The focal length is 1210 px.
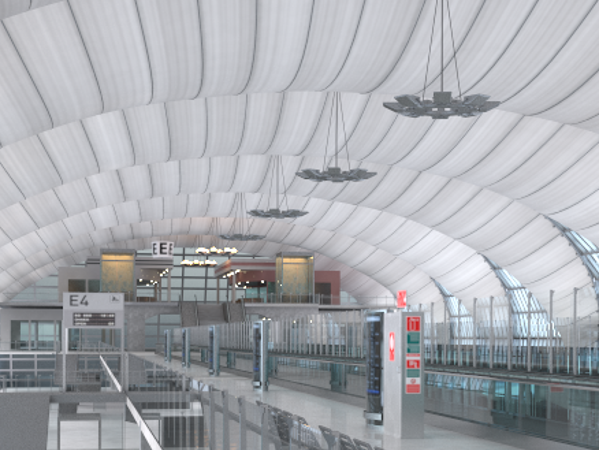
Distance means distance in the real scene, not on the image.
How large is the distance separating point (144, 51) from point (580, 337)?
29.8 m

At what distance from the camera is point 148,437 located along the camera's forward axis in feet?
63.4

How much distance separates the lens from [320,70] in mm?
48710

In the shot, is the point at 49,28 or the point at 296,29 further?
the point at 296,29

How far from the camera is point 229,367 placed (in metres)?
49.6

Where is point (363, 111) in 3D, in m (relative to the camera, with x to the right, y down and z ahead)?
(3.33, -5.86, 63.83)

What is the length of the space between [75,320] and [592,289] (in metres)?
17.6

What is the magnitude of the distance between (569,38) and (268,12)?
11532 mm

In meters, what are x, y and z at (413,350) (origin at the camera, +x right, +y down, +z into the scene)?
(1.64, 1.80, 17.24)

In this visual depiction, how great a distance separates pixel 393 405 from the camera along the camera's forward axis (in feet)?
57.6

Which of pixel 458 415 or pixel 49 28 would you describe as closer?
pixel 458 415

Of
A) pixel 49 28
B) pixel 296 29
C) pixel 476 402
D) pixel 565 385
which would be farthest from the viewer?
pixel 296 29

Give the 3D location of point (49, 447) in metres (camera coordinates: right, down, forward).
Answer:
(-10.39, 9.29, 50.29)

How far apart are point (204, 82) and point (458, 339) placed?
26.8 m

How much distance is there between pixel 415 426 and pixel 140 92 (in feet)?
108

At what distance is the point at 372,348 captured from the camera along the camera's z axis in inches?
749

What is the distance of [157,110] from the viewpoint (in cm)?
6174

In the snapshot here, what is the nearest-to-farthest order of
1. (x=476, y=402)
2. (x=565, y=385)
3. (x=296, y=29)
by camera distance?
1. (x=565, y=385)
2. (x=476, y=402)
3. (x=296, y=29)

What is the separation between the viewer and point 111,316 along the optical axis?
32.0 meters

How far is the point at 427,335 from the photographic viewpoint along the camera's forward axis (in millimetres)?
26011

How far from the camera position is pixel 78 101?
154ft

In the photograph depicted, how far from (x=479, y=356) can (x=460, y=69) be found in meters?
27.9

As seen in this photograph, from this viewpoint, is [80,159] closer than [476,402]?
No
